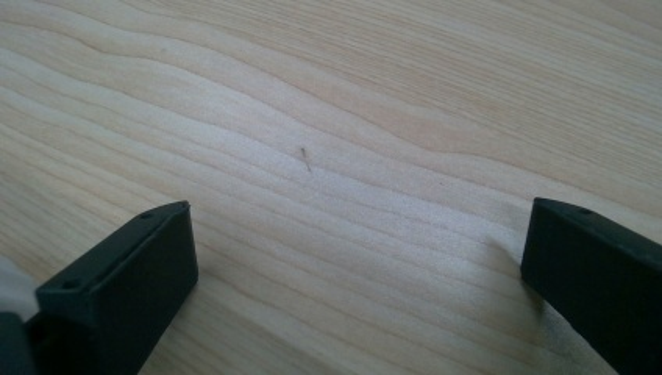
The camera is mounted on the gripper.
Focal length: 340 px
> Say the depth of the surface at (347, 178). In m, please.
0.111 m
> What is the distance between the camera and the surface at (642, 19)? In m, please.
0.147 m
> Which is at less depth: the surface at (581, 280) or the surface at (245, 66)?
the surface at (581, 280)
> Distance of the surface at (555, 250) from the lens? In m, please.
0.075 m
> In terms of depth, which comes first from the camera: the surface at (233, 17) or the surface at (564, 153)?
the surface at (564, 153)
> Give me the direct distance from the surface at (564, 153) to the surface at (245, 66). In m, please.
0.121 m
